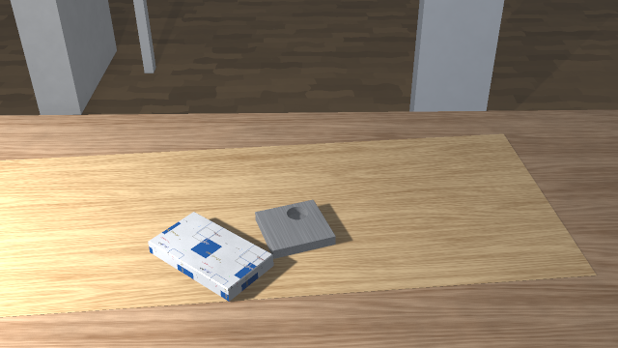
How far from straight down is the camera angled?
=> Roughly 56 degrees
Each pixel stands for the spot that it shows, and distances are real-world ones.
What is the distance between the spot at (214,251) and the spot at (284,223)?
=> Roughly 76 mm
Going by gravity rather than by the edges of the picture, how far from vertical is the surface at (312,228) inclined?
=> Roughly 90 degrees
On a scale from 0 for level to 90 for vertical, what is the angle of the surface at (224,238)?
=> Roughly 0 degrees
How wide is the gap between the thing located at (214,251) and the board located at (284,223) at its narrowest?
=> Roughly 8 mm
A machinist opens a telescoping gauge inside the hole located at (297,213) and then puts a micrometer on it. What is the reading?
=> Roughly 21 mm
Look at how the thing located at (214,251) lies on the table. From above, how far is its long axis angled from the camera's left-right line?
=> Roughly 39 degrees
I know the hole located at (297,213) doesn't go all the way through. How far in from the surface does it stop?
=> Roughly 8 mm
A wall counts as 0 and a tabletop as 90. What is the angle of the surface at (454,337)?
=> Roughly 90 degrees
